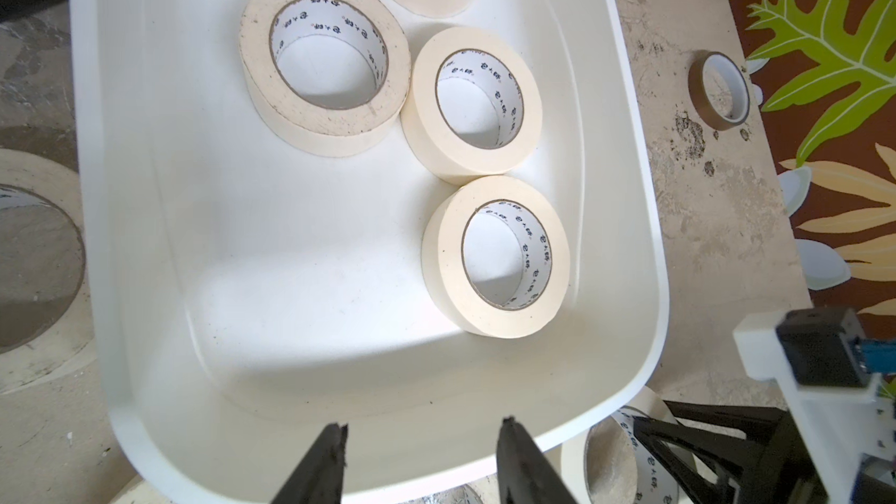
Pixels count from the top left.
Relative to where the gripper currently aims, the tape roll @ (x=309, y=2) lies 84 mm to the left and 115 mm up.
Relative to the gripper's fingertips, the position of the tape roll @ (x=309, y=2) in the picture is higher.
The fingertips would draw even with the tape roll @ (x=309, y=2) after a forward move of 236 mm.
